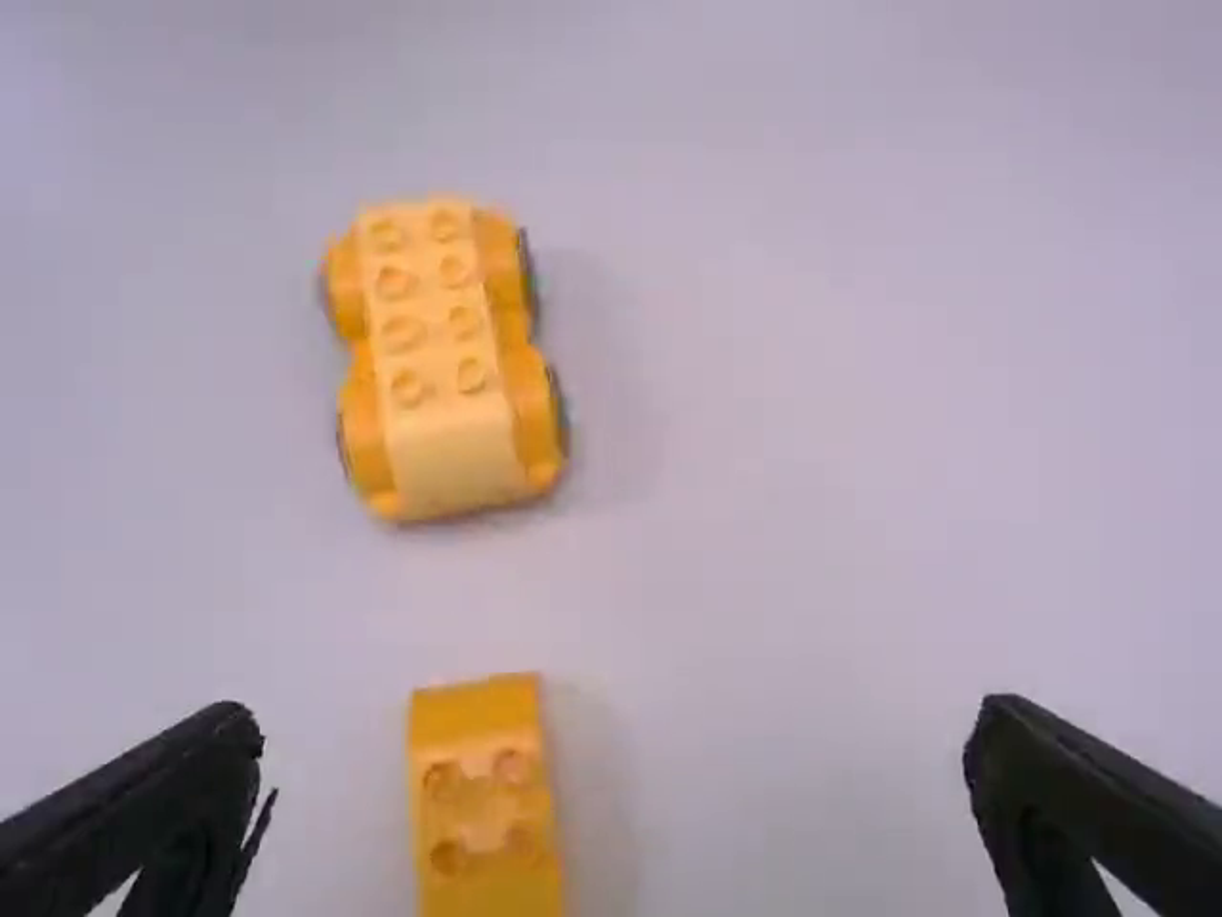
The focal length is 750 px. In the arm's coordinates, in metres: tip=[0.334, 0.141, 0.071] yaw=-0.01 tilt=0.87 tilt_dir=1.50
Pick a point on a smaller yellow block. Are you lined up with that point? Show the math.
Smaller yellow block: pixel (484, 795)
Spot straight below the gripper: (591, 773)
Offset right in the picture ~ -0.024 m
Offset up in the picture ~ -0.006 m
Picture right, in the arm's axes = (cos(yaw), sin(yaw)) = (cos(-0.01), sin(-0.01)) = (1.000, -0.010)
Picture up, in the arm's axes = (-sin(yaw), cos(yaw)) = (0.010, 1.000)
Move = offset right * picture right + offset up * picture up = -0.024 * (1.000, -0.010) + (-0.006) * (0.010, 1.000) = (-0.024, -0.006) m
Target = tip + move = (0.334, 0.141) + (-0.024, -0.006) = (0.310, 0.135) m
Distance to move = sqrt((-0.024)**2 + (-0.006)**2) = 0.025 m
Lined up (within 0.02 m)? 0.025 >= 0.02, so no
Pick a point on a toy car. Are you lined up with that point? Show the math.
Toy car: pixel (443, 352)
Spot straight below the gripper: (591, 773)
Offset right in the picture ~ -0.041 m
Offset up in the picture ~ 0.102 m
Picture right, in the arm's axes = (cos(yaw), sin(yaw)) = (cos(-0.01), sin(-0.01)) = (1.000, -0.010)
Picture up, in the arm's axes = (-sin(yaw), cos(yaw)) = (0.010, 1.000)
Move = offset right * picture right + offset up * picture up = -0.041 * (1.000, -0.010) + 0.102 * (0.010, 1.000) = (-0.040, 0.102) m
Target = tip + move = (0.334, 0.141) + (-0.040, 0.102) = (0.294, 0.243) m
Distance to move = sqrt((-0.040)**2 + 0.102**2) = 0.110 m
Lined up (within 0.02 m)? 0.110 >= 0.02, so no
